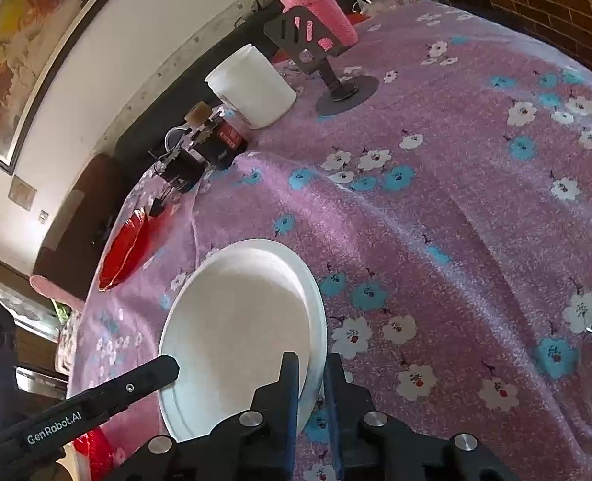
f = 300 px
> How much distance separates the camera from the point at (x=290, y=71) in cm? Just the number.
47.8
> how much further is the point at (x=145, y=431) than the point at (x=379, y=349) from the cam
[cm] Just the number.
7.0
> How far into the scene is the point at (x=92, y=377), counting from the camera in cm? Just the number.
35.1
